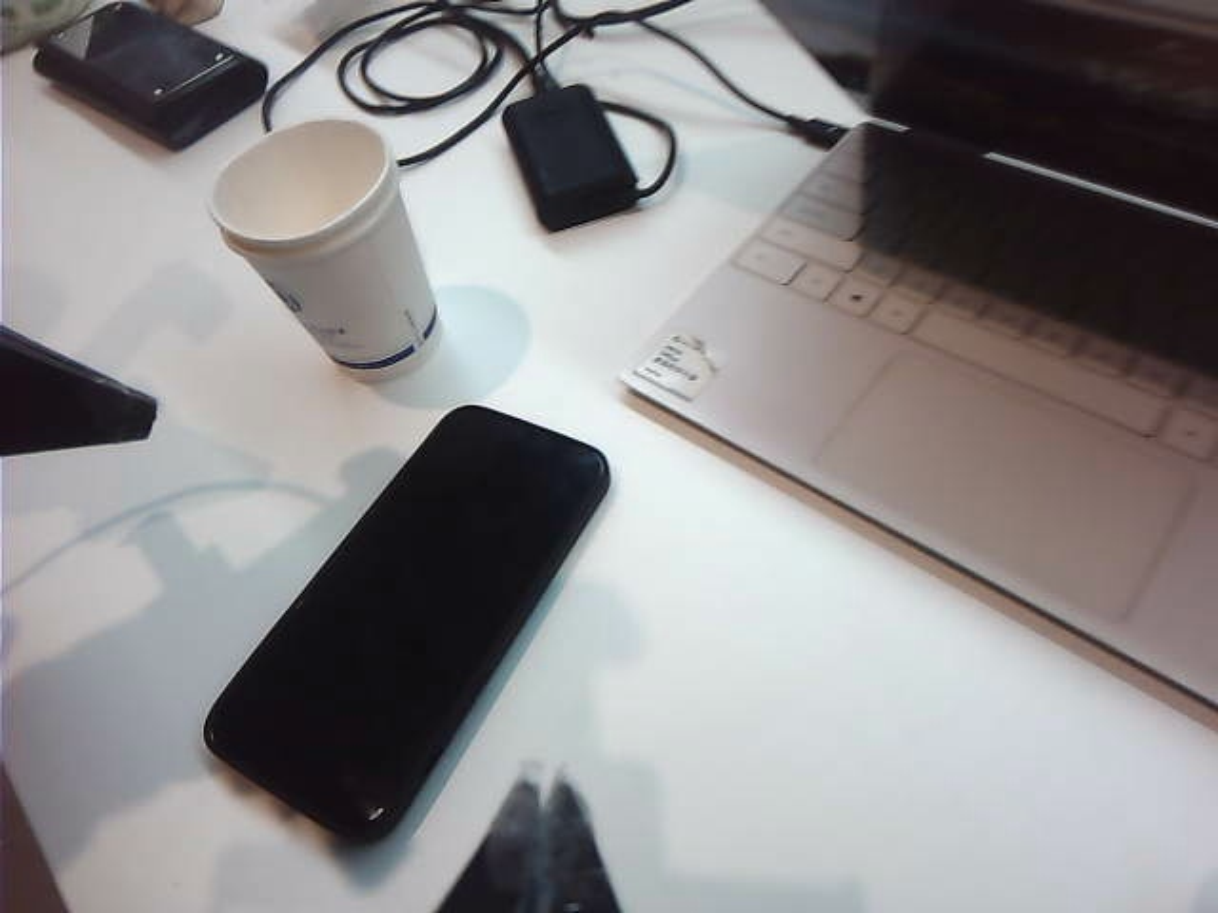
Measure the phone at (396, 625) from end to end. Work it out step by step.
True span ≈ 16.1 cm
Edge pixels: (283, 800), (528, 423)
Span in pixels = sqrt((528 - 283)^2 + (800 - 423)^2) = 450 px
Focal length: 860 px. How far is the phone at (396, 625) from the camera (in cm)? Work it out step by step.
Depth = focal length * true span / span in pixels = 860 * 16.1 / 450 = 30.8 cm
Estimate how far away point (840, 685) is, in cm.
28.4
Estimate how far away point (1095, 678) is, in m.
0.274
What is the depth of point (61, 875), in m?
0.285
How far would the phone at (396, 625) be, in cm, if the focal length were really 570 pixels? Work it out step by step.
Depth = focal length * true span / span in pixels = 570 * 16.1 / 450 = 20.4 cm
